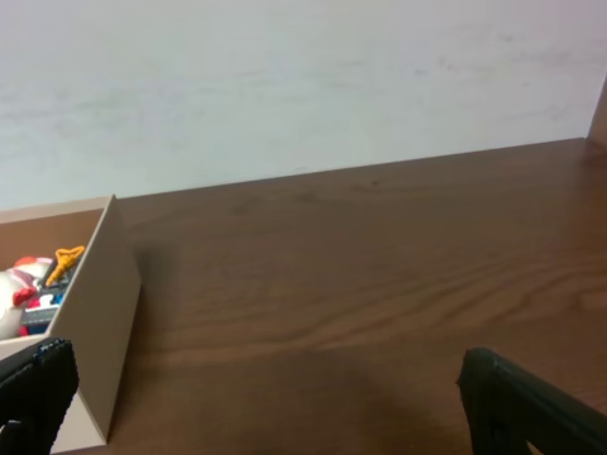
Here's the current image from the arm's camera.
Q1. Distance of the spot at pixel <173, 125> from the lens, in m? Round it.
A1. Looks like 0.55 meters.

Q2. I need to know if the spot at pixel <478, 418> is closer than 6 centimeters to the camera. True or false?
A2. false

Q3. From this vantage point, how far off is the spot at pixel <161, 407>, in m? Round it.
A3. It's 0.28 meters away.

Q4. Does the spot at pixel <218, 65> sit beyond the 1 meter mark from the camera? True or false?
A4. false

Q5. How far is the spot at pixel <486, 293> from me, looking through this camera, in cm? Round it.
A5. Roughly 38 centimeters.

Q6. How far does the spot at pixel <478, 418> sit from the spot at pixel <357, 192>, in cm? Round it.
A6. 48 centimeters

